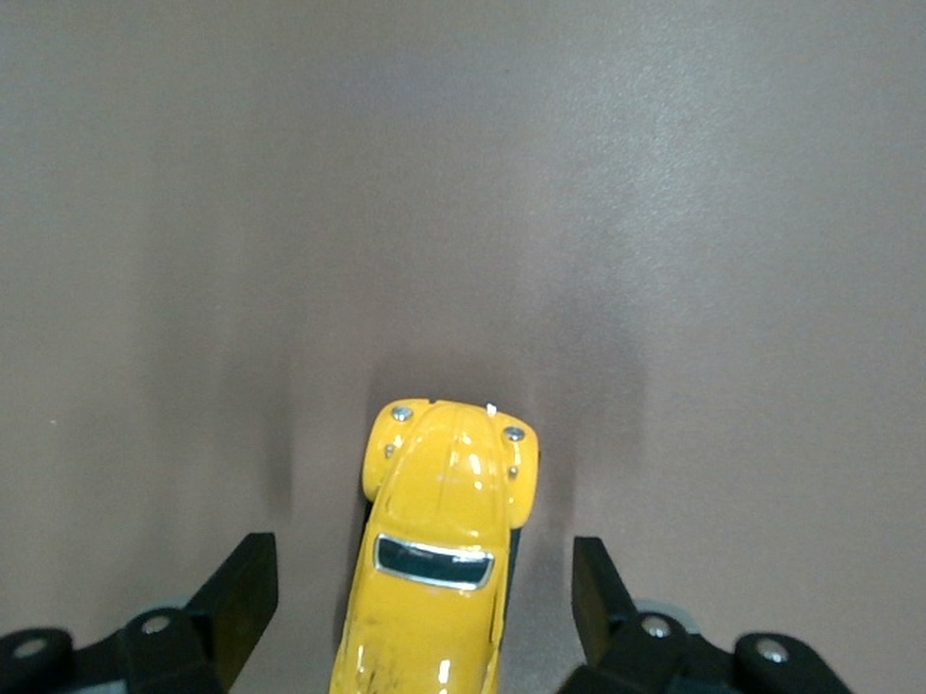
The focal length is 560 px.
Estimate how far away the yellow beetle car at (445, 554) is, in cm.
13.8
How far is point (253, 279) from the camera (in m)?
0.162
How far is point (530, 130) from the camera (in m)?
0.159
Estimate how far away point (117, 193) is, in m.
0.163
